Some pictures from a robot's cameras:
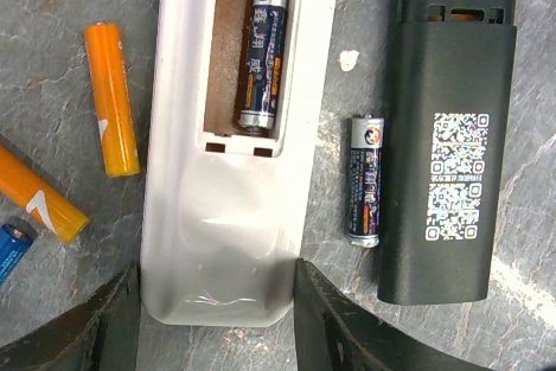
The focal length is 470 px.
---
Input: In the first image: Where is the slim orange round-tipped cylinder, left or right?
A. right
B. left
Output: B.
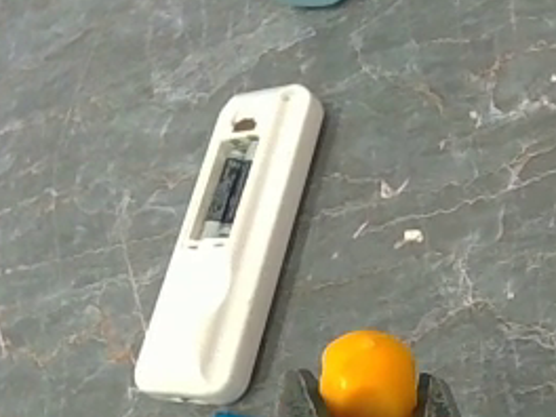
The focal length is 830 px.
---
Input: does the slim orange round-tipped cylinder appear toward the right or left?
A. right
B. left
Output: A.
